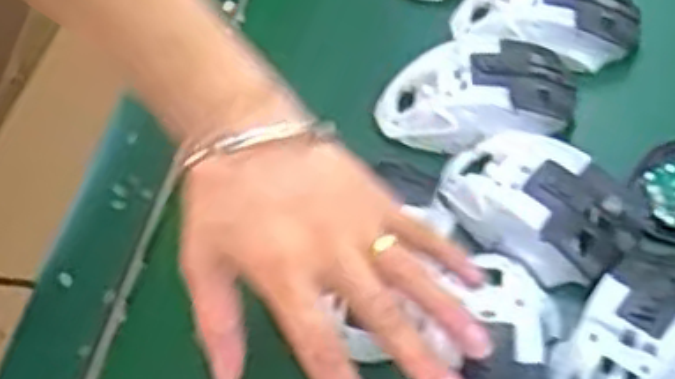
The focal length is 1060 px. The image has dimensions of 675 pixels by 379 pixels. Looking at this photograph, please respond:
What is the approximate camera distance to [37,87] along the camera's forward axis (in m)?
1.484

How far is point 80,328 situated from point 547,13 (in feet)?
1.041

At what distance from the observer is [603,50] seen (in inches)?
24.62

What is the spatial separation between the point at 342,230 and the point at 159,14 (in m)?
0.120

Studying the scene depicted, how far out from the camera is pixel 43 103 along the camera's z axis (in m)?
1.489

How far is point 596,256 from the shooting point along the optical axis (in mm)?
533

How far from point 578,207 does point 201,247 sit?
19.7 cm

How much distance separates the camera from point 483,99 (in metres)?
0.599

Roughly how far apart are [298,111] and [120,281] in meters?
0.164

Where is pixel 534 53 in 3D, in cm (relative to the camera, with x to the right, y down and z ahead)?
(11.8, -8.1, 62.1)

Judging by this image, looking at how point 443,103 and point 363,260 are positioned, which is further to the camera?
point 443,103

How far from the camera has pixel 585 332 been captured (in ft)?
1.644

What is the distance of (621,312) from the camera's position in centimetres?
49.8

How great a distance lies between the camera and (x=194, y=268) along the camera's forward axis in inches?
18.91

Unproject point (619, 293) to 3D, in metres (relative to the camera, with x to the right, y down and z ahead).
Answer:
(0.137, 0.051, 0.505)

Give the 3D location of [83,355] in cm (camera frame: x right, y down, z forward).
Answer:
(-12.7, 8.3, 56.6)

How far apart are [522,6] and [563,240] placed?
169 mm

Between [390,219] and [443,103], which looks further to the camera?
[443,103]

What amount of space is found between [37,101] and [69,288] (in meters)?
0.947

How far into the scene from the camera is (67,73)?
1.487 metres
